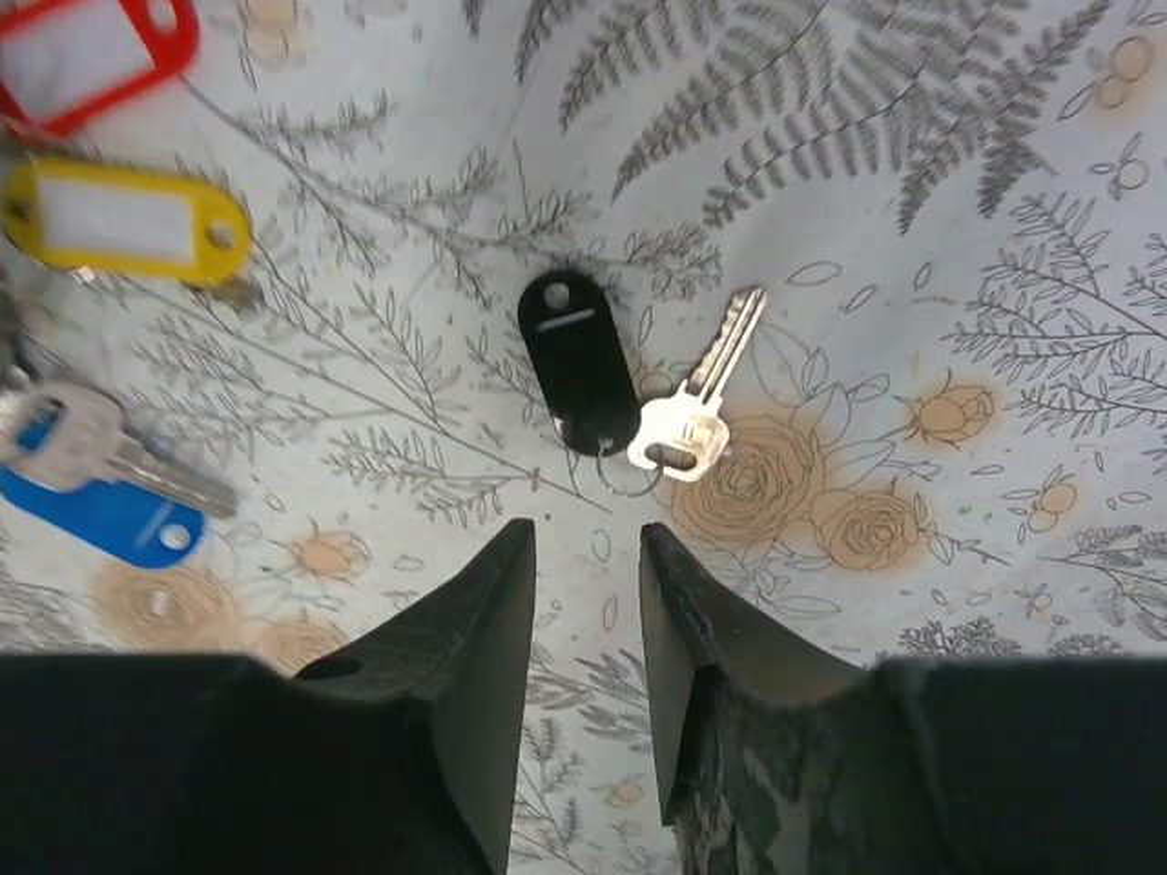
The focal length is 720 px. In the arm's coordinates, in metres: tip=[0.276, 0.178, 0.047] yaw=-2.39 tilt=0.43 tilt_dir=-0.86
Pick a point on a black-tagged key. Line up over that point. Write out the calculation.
Black-tagged key: at (566, 318)
Where the gripper would land: (585, 456)
Offset right in the picture ≈ -0.005 m
Offset up in the picture ≈ 0.037 m
Picture right, in the arm's axes = (cos(yaw), sin(yaw)) = (cos(-2.39), sin(-2.39)) = (-0.731, -0.683)
Picture up, in the arm's axes = (-sin(yaw), cos(yaw)) = (0.683, -0.731)
Move = offset right × picture right + offset up × picture up = -0.005 × (-0.731, -0.683) + 0.037 × (0.683, -0.731) = (0.029, -0.024) m
New position = tip + move = (0.276, 0.178) + (0.029, -0.024) = (0.305, 0.154) m
Length of the move = √(0.029² + (-0.024)²) = 0.038 m
Lined up to begin with (within 0.02 m)? 0.038 ≥ 0.02, so no
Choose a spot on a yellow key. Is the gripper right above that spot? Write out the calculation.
Yellow key: at (75, 214)
Where the gripper would land: (585, 456)
Offset right in the picture ≈ -0.112 m
Offset up in the picture ≈ 0.061 m
Picture right, in the arm's axes = (cos(yaw), sin(yaw)) = (cos(-2.39), sin(-2.39)) = (-0.731, -0.683)
Picture up, in the arm's axes = (-sin(yaw), cos(yaw)) = (0.683, -0.731)
Move = offset right × picture right + offset up × picture up = -0.112 × (-0.731, -0.683) + 0.061 × (0.683, -0.731) = (0.124, 0.032) m
New position = tip + move = (0.276, 0.178) + (0.124, 0.032) = (0.400, 0.210) m
Length of the move = √(0.124² + 0.032²) = 0.128 m
Lined up (within 0.02 m)? 0.128 ≥ 0.02, so no
